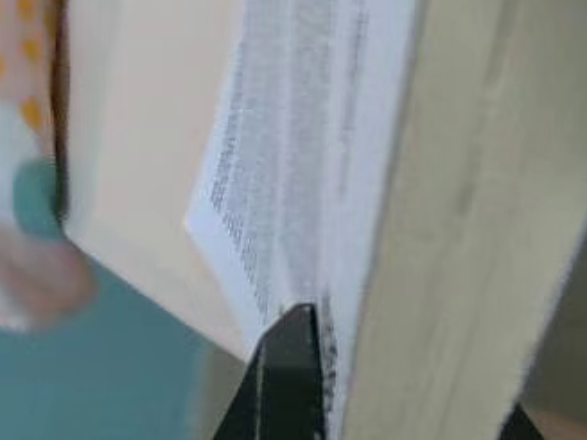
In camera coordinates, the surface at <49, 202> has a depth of 42.7 centimeters.
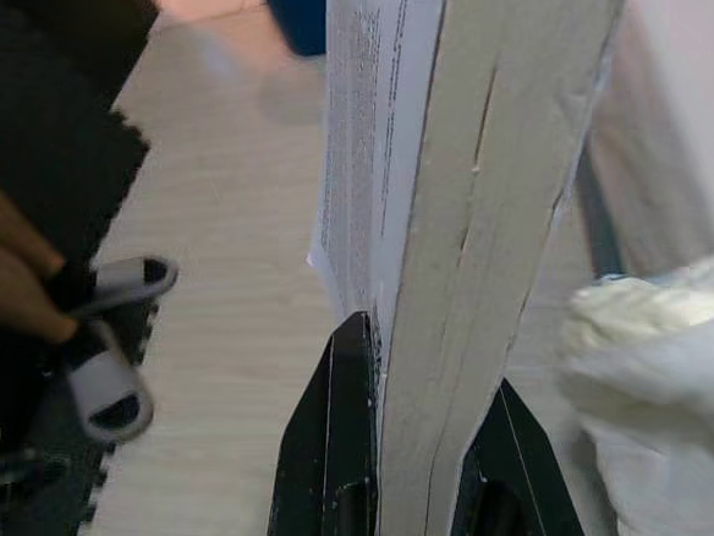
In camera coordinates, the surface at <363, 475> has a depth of 6.3 centimeters.
